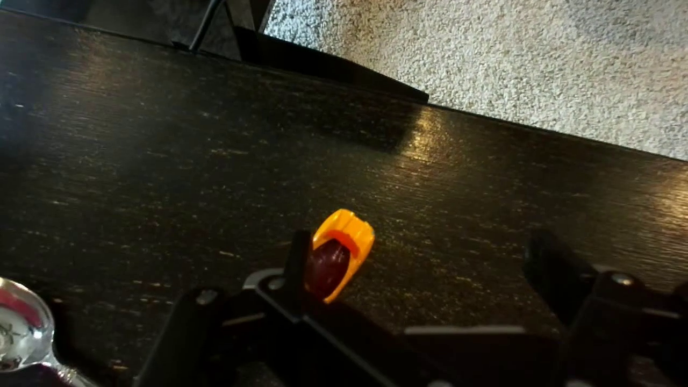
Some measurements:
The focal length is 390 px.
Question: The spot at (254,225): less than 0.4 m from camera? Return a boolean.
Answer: true

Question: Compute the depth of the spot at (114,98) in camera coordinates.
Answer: The camera is 0.239 m from the spot at (114,98).

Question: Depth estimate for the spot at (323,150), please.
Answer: It's about 0.246 m away.

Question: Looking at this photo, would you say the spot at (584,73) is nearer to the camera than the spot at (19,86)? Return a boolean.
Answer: false

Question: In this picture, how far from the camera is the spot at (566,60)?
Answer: About 0.770 m from the camera.

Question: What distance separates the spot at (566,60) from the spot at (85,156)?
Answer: 0.830 m

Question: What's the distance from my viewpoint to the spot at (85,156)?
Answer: The camera is 0.230 m from the spot at (85,156).

